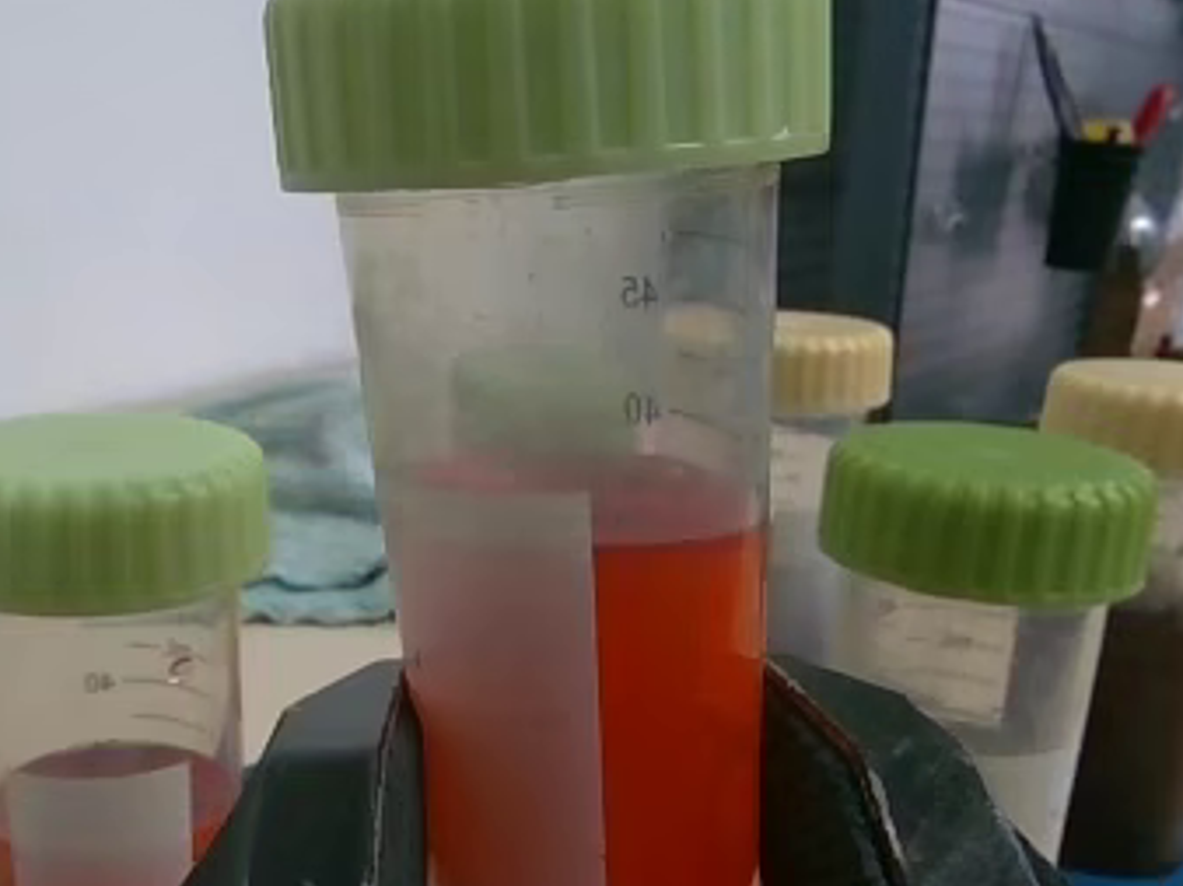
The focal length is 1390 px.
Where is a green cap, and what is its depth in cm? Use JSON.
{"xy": [593, 54], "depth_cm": 7.0}
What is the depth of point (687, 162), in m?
0.074
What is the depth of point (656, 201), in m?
0.078
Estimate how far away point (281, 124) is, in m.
0.082
